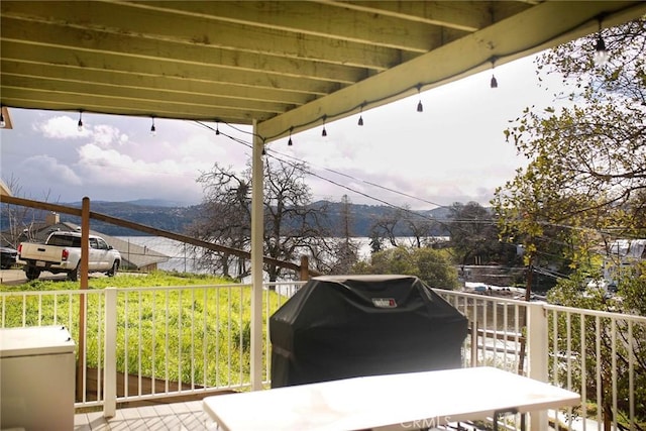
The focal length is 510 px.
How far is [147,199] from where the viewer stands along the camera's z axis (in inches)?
334

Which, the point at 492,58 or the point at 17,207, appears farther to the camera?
the point at 17,207

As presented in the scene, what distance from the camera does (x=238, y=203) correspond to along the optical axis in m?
9.24

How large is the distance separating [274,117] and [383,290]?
2.18m

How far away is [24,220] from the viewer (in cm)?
700

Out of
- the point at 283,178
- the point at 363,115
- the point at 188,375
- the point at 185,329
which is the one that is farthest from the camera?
the point at 283,178

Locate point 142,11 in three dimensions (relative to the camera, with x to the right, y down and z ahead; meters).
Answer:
(-1.00, -1.13, 2.83)

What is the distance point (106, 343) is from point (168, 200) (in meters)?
4.78

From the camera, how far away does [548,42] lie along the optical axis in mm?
2453

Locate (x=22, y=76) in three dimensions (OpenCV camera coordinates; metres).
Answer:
(-2.17, -1.00, 3.67)

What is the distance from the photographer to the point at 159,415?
4.30 m

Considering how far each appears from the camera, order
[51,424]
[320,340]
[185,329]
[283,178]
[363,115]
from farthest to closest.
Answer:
[283,178], [185,329], [363,115], [320,340], [51,424]

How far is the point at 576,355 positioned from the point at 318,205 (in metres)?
4.81

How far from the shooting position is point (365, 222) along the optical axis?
9.05 meters

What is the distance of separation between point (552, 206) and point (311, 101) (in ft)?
11.5

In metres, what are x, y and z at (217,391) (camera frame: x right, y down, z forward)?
(-1.01, 1.68, 4.88)

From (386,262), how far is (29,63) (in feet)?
20.3

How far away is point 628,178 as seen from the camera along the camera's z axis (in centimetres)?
568

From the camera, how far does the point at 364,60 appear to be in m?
3.34

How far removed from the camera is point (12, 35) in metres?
2.87

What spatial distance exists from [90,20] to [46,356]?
1.79m

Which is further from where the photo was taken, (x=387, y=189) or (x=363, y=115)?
(x=387, y=189)

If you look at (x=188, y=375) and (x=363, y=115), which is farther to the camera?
(x=188, y=375)
